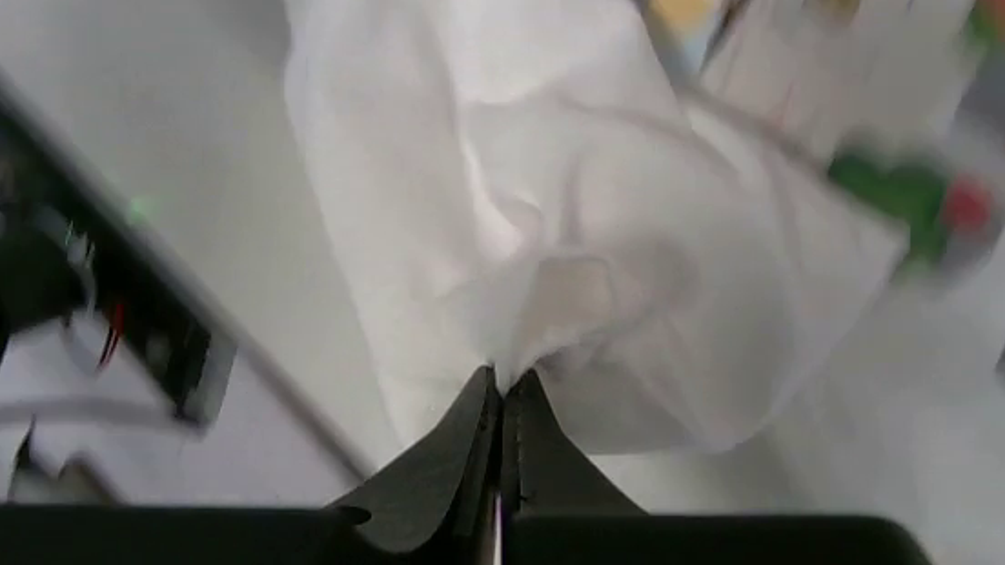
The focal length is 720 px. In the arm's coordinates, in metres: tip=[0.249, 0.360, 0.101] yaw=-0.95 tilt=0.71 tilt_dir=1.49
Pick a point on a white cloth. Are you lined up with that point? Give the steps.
White cloth: pixel (528, 208)
Where the gripper would land if lowered vertically: (670, 256)
Offset right in the picture ≈ -0.020 m
Offset up in the picture ≈ 0.023 m
Picture right, in the arm's axes = (cos(yaw), sin(yaw)) = (cos(-0.95), sin(-0.95)) = (0.582, -0.813)
Picture up, in the arm's axes = (-sin(yaw), cos(yaw)) = (0.813, 0.582)
Move = offset right × picture right + offset up × picture up = -0.020 × (0.582, -0.813) + 0.023 × (0.813, 0.582) = (0.007, 0.030) m
New position = tip + move = (0.249, 0.360) + (0.007, 0.030) = (0.256, 0.390) m
Distance to move = √(0.007² + 0.030²) = 0.031 m
Lined up (within 0.02 m)? 0.031 ≥ 0.02, so no
